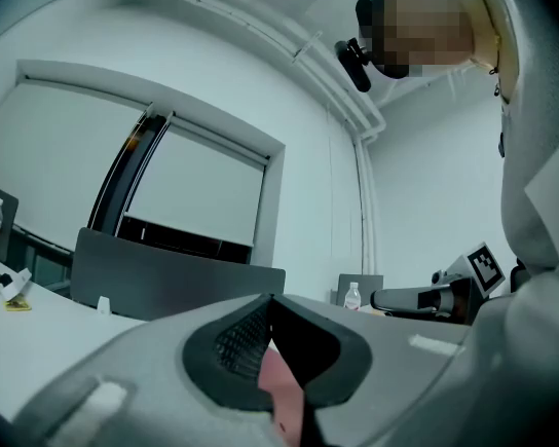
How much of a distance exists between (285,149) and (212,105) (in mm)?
504

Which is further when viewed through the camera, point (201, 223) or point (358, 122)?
point (358, 122)

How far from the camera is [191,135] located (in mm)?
753

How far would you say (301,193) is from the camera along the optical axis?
96.0cm

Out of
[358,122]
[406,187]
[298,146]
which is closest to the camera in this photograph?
[298,146]

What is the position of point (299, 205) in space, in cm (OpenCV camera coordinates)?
(12.2, -11.2, 93.2)

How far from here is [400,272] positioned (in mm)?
1302

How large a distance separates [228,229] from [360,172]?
1.601 meters

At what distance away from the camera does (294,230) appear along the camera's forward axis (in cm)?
87.1

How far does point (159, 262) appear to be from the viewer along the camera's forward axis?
398mm

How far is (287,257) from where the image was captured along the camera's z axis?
807 millimetres

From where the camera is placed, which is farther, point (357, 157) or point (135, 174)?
point (357, 157)

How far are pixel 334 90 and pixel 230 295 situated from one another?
195.1cm

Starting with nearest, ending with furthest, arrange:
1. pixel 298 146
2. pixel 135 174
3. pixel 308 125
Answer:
1. pixel 135 174
2. pixel 298 146
3. pixel 308 125

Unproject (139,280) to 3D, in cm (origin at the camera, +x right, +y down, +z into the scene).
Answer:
(-42.4, 17.7, 35.3)

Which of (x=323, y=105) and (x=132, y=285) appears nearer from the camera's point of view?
(x=132, y=285)

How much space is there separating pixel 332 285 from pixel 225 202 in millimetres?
902

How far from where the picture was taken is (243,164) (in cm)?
94.8

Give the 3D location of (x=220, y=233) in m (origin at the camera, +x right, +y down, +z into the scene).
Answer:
(-0.316, 0.056, 0.794)

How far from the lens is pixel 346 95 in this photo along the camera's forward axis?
129.3 cm

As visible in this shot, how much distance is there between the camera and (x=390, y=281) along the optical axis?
1.344 m

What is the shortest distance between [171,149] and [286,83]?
120.2cm

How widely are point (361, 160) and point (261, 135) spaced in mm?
1363
